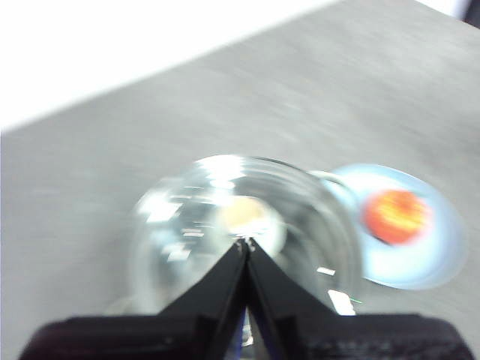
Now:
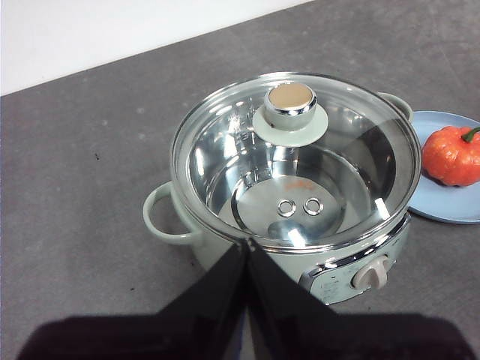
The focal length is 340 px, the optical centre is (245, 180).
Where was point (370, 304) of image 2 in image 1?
out of view
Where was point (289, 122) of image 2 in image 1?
hidden
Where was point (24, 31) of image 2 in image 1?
out of view
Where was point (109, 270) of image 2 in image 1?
out of view
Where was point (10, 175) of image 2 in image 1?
out of view
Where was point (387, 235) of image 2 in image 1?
hidden
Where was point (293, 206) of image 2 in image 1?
hidden
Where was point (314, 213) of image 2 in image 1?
hidden
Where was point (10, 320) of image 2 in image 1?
out of view
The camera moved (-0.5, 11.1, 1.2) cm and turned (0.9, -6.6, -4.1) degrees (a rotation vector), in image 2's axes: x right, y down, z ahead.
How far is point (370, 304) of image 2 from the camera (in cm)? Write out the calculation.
In image 1: out of view, so can't triangulate
Depth by eye ≈ 36.8 cm
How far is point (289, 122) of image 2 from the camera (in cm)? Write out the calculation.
In image 1: hidden, so can't triangulate
Depth by eye ≈ 29.0 cm
